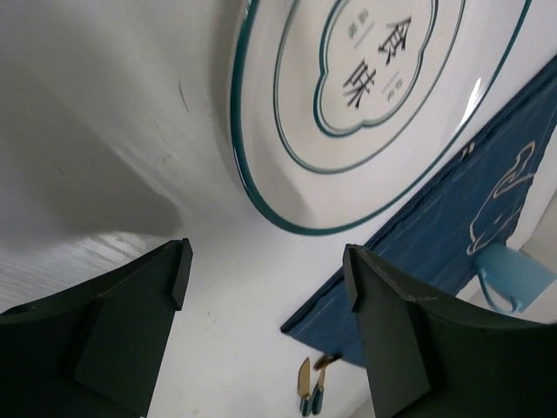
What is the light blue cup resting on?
The light blue cup is on a dark blue cloth.
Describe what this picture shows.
A gripper's two black fingers reach over a pale tabletop holding a white plate with green rims, a dark blue cloth, a light blue cup and a couple of small utensils.
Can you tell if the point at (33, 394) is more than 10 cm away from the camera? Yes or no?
No.
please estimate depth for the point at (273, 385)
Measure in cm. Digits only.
35.9
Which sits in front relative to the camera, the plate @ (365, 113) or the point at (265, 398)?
plate @ (365, 113)
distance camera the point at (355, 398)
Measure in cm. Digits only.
73.1
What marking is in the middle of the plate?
Dark Chinese-style characters
